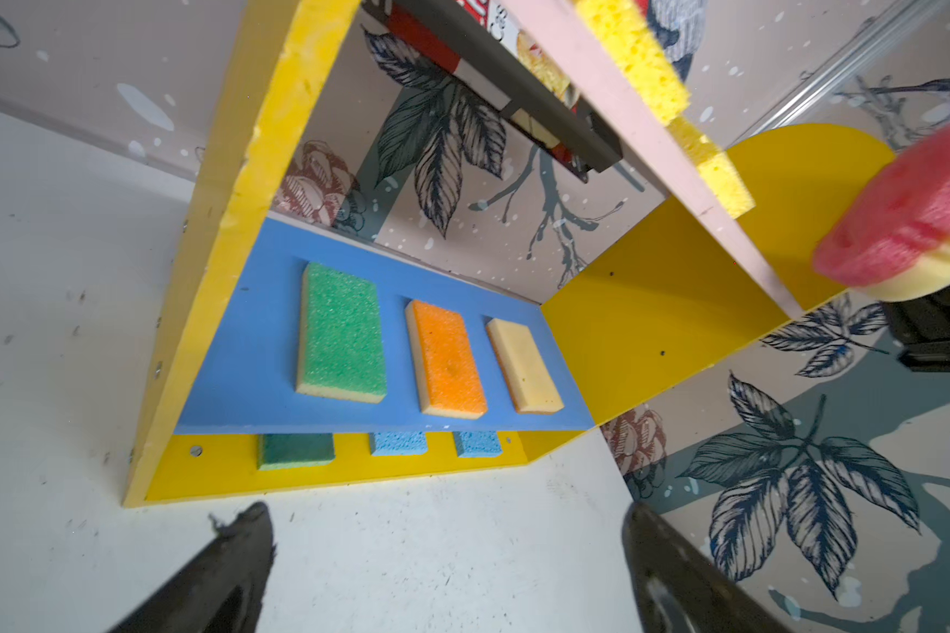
1. With an aperture of 4 inches, is the gripper wide enough for the green sponge at (341, 370)? Return JSON.
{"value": true}
2. Is the green sponge at (341, 370) supposed to come closer to the camera or go farther from the camera to get to the light blue sponge at (384, 442)? Return JSON.
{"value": "farther"}
3. Measured against the yellow sponge at (711, 160), does the green sponge at (341, 370) sit left or right in the frame? Return JSON.
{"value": "left"}
4. If the yellow sponge at (711, 160) had to go to where the light blue sponge at (384, 442) is, what would the move be in the camera's left/right, up/down and forward/back directions? Use inches. Count left and up and forward as positive. Return JSON.
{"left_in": 8.6, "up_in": -8.9, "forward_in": 9.3}
5. Answer up or down. In the frame, which way is the yellow sponge at (711, 160) from the green sponge at (341, 370)? Return JSON.
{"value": "up"}
